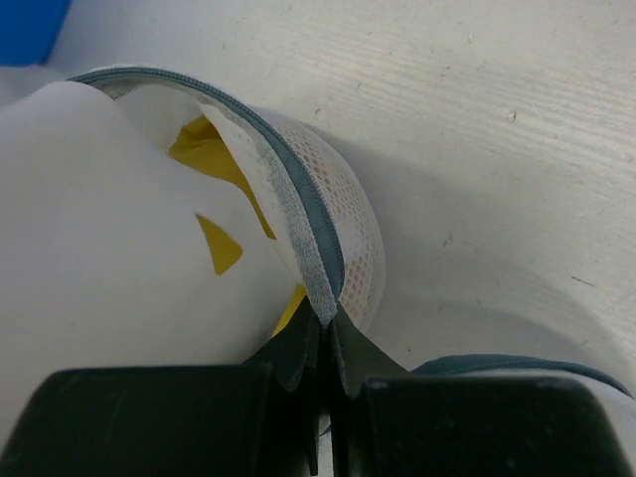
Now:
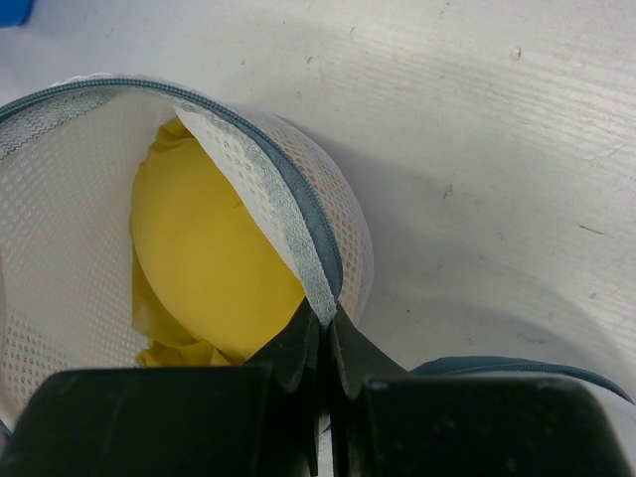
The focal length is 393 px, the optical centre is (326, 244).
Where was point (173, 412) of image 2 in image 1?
on the gripper
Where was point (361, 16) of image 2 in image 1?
[366, 73]
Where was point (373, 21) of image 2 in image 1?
[377, 79]
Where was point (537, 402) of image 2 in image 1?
on the gripper
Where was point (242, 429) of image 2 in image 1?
on the gripper
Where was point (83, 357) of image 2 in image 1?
hidden
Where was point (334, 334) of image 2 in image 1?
on the gripper
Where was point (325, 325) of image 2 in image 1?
on the gripper
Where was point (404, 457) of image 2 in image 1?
on the gripper
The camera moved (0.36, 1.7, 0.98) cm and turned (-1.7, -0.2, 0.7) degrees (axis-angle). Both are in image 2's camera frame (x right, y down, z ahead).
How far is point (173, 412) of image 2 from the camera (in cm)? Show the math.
Same point in image 1: it moves with the camera, so can't triangulate
Depth ≈ 3.2 cm
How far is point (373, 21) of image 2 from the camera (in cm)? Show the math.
Same point in image 1: (377, 79)
Lens distortion: small
Without the rotation = (377, 79) rotated by (1.7, 0.2, -0.7) degrees = (377, 64)
Disparity in y = 64 - 21 = 43 px
Pixels from centre = 64 - 244 = -180 px
Depth = (focal length * move down - pixels from centre * move ahead) / disparity = (393 * 1.7 - (-180) * 0.98) / 43 = (668.1 - (-176.4)) / 43 = 844.5 / 43 = 19.6 cm
